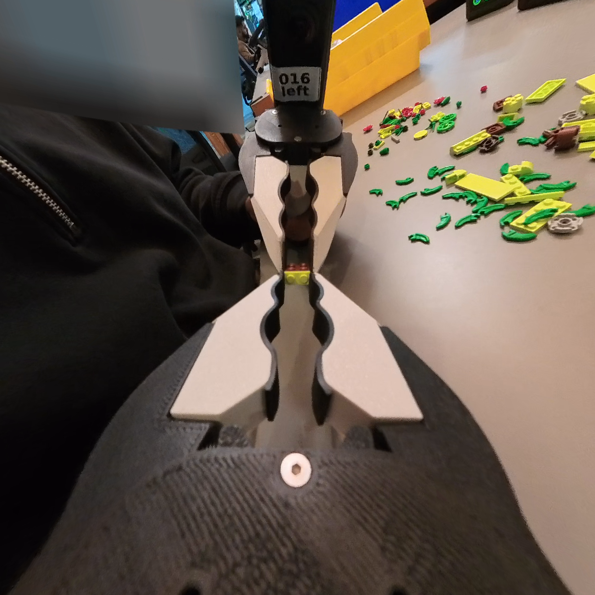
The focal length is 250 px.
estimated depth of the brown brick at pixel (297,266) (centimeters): 16
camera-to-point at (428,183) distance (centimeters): 26
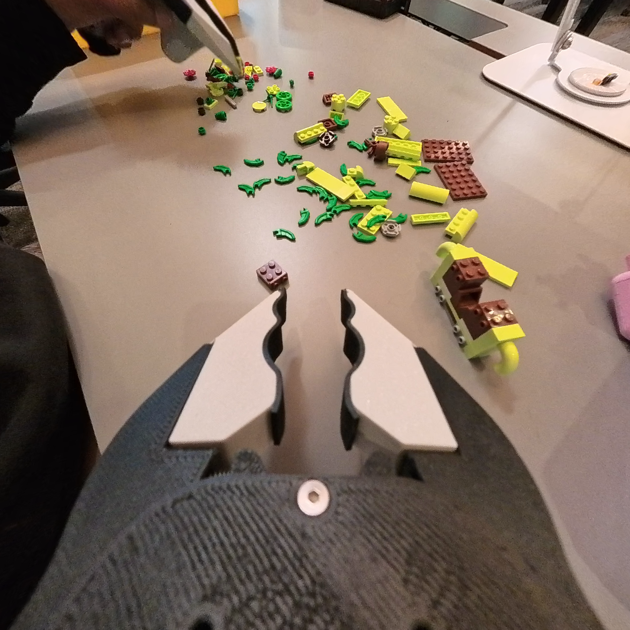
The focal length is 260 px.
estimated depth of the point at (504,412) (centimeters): 16
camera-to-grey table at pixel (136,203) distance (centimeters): 23
